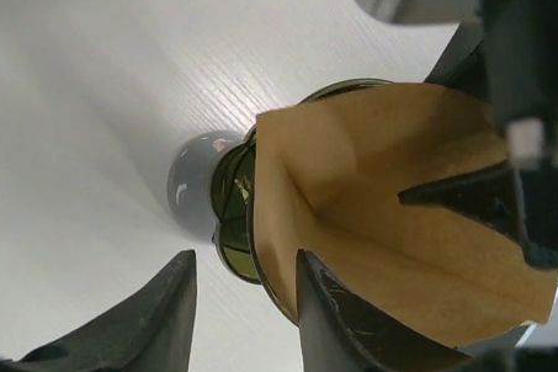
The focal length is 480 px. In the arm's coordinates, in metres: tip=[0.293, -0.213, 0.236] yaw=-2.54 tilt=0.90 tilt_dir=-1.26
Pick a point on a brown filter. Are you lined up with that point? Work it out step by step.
Brown filter: pixel (336, 158)
Going straight down, the gripper lands at: (149, 208)
Gap right in the image ≈ 0.048 m
Gap up in the image ≈ 0.030 m
Image right, in the arm's axes = (cos(yaw), sin(yaw)) = (cos(-2.54), sin(-2.54)) = (-0.824, -0.566)
Image up, in the arm's axes = (-sin(yaw), cos(yaw)) = (0.566, -0.824)
Move = gap right · image right + gap up · image up = 0.048 · (-0.824, -0.566) + 0.030 · (0.566, -0.824) = (-0.023, -0.052) m
Target = tip + move = (0.293, -0.213) + (-0.023, -0.052) = (0.270, -0.265) m
Distance to move = √((-0.023)² + (-0.052)²) = 0.057 m
Lined up (within 0.02 m)? 0.057 ≥ 0.02, so no
